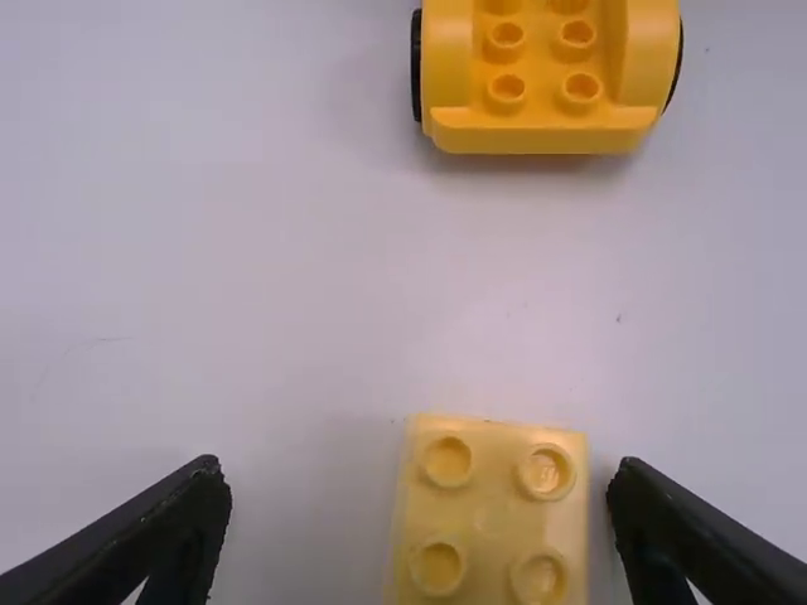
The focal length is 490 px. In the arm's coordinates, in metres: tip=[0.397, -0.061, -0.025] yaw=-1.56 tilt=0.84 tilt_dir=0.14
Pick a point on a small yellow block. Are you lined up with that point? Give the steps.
Small yellow block: pixel (492, 511)
Spot straight below the gripper: (416, 485)
Gap right in the picture ~ 0.014 m
Gap up in the picture ~ -0.004 m
Picture right, in the arm's axes = (cos(yaw), sin(yaw)) = (cos(-1.56), sin(-1.56)) = (0.011, -1.000)
Picture up, in the arm's axes = (-sin(yaw), cos(yaw)) = (1.000, 0.011)
Move = gap right * picture right + gap up * picture up = 0.014 * (0.011, -1.000) + (-0.004) * (1.000, 0.011) = (-0.004, -0.014) m
New position = tip + move = (0.397, -0.061) + (-0.004, -0.014) = (0.393, -0.075) m
Length of the move = sqrt((-0.004)**2 + (-0.014)**2) = 0.015 m
Lined up (within 0.02 m)? 0.015 < 0.02, so yes
